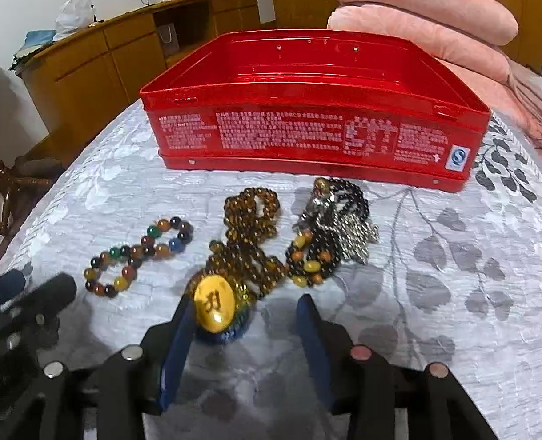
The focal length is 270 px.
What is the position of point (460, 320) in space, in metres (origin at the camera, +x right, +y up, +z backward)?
(0.101, -0.050, -0.111)

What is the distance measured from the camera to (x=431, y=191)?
6.87 inches

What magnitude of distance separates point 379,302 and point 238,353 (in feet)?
0.238

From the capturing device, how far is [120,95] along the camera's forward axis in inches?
51.14

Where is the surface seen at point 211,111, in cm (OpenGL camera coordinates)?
(-3.7, 7.1, -16.4)

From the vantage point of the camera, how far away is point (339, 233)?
0.141 m

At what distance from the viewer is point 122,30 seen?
3.657ft

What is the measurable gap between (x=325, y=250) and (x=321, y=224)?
0.047 ft

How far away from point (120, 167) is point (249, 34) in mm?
242

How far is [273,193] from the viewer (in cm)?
16.6

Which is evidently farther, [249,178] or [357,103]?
[249,178]

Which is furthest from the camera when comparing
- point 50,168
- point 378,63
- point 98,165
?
point 50,168

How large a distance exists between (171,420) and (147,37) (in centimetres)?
185.3

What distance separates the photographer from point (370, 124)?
151 mm

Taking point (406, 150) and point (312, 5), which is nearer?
point (406, 150)

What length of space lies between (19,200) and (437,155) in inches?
64.63

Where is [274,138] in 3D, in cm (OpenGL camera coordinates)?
(0.3, 5.3, -17.2)

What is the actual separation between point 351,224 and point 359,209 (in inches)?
0.65

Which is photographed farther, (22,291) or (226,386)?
(22,291)

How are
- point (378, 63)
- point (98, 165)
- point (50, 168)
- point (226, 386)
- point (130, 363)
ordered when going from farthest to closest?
point (50, 168) → point (378, 63) → point (98, 165) → point (226, 386) → point (130, 363)

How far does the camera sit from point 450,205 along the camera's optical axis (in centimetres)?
16.5

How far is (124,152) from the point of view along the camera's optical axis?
23.6cm

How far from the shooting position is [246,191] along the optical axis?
0.553 ft
